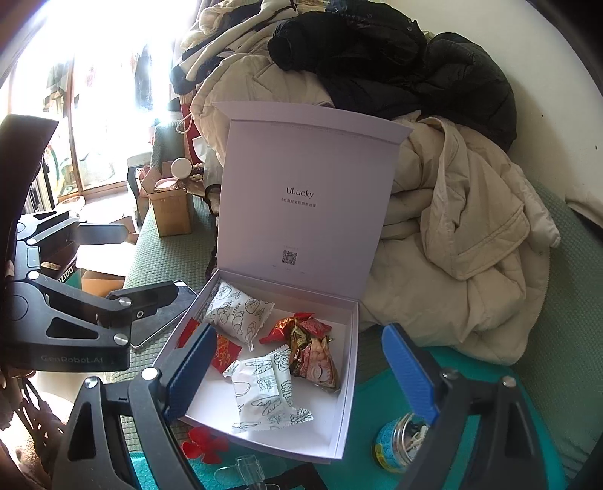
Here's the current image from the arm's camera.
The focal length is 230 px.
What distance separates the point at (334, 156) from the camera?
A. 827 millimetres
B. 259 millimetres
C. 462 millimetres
B
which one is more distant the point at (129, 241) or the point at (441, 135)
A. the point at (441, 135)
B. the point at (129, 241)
B
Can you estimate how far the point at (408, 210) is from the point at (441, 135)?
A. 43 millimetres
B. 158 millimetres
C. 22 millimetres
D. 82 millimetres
B
